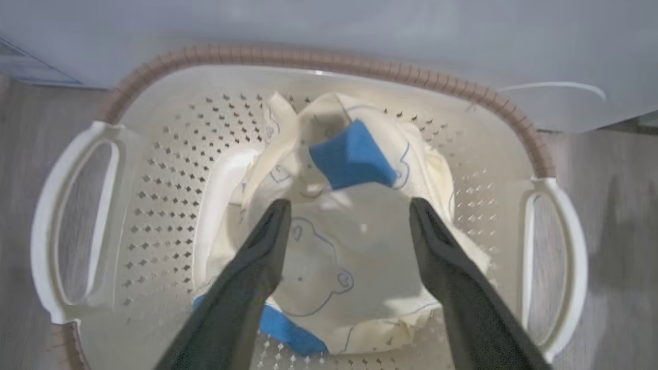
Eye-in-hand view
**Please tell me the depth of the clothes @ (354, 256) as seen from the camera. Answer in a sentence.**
The distance between the lens and the clothes @ (354, 256) is 19.3cm.

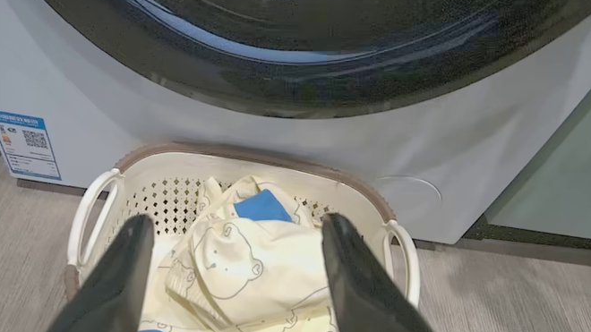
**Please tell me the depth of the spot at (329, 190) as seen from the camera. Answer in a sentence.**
The distance between the lens and the spot at (329, 190) is 49.0cm.

